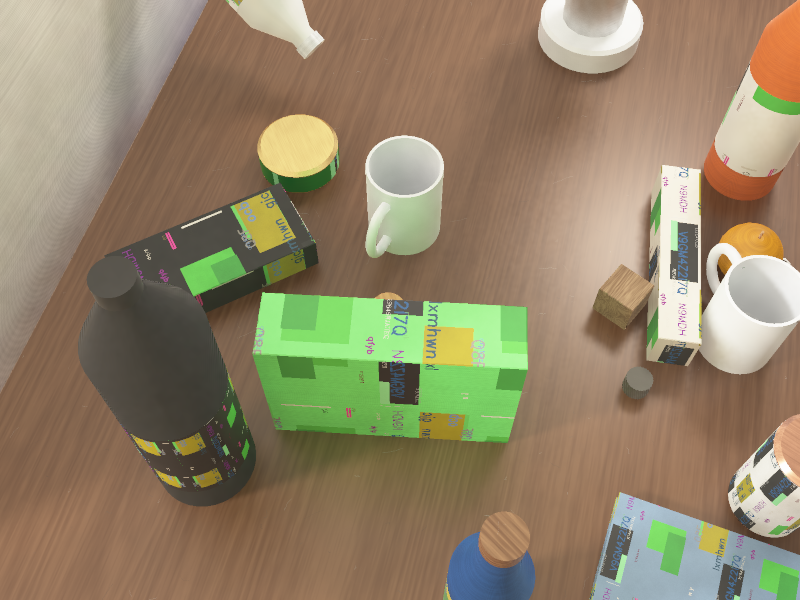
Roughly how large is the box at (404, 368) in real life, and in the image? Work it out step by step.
Physical size ≈ 21.0 cm
Endpoints: (254, 360), (525, 375)
Size in pixels = √((525 − 254)² + (375 − 360)²) = 271 px
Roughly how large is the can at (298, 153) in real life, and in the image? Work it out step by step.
Physical size ≈ 8.2 cm
Endpoints: (259, 159), (338, 148)
Size in pixels = √((338 − 259)² + (159 − 148)²) = 80 px
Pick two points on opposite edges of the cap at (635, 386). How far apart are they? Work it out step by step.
Physical size ≈ 2.9 cm
Endpoints: (630, 397), (644, 368)
Size in pixels = √((644 − 630)² + (397 − 368)²) = 32 px
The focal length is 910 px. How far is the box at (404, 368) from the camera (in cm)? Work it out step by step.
Distance = focal length × physical size / size in pixels = 910 × 21.0 / 271 = 70.5 cm
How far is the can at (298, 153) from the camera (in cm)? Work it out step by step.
Distance = focal length × physical size / size in pixels = 910 × 8.2 / 80 = 93.3 cm
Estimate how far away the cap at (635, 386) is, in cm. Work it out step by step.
Distance = focal length × physical size / size in pixels = 910 × 2.9 / 32 = 82.5 cm
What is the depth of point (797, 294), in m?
0.81
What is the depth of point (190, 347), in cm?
60.0
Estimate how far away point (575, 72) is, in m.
1.05
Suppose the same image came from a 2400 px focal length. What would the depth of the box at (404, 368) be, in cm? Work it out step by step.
Distance = focal length × physical size / size in pixels = 2400 × 21.0 / 271 = 186.0 cm
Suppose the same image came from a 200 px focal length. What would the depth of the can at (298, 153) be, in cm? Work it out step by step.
Distance = focal length × physical size / size in pixels = 200 × 8.2 / 80 = 20.5 cm
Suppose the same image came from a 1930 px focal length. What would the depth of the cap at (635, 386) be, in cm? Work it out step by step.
Distance = focal length × physical size / size in pixels = 1930 × 2.9 / 32 = 174.9 cm
